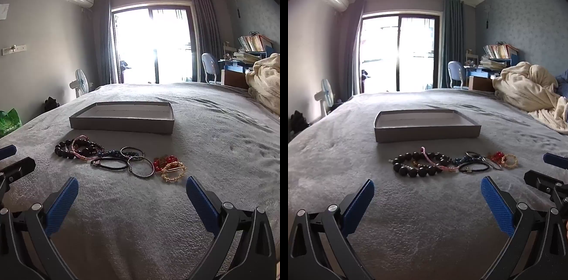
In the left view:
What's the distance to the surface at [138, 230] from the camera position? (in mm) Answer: I'd estimate 118mm.
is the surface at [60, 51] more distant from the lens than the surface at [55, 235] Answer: yes
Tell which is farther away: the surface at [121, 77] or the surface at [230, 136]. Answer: Farther: the surface at [121, 77]
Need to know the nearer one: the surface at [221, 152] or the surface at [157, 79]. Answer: The surface at [221, 152] is closer.
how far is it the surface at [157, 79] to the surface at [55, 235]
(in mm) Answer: About 2985mm apart.
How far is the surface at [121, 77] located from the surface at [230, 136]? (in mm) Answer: I'd say 3008mm.
